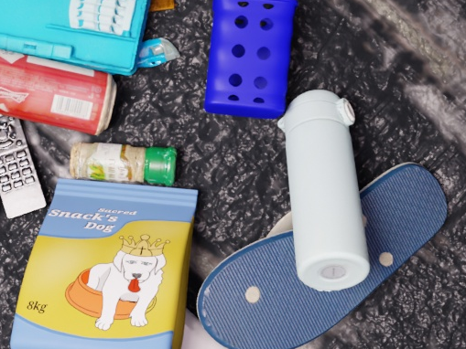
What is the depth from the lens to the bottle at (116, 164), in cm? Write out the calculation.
Opposite edges: (70, 159), (175, 167)
Real size parallel to the image plane ≈ 11.2 cm
Size in pixels = √((175 - 70)² + (167 - 159)²) = 105 px
Focal length ≈ 840 px
Depth = focal length × real size / size in pixels = 840 × 11.2 / 105 = 89.6 cm
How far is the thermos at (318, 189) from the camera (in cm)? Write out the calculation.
Opposite edges: (315, 89), (334, 291)
Real size parallel to the image plane ≈ 19.8 cm
Size in pixels = √((334 - 315)² + (291 - 89)²) = 203 px
Depth = focal length × real size / size in pixels = 840 × 19.8 / 203 = 81.9 cm
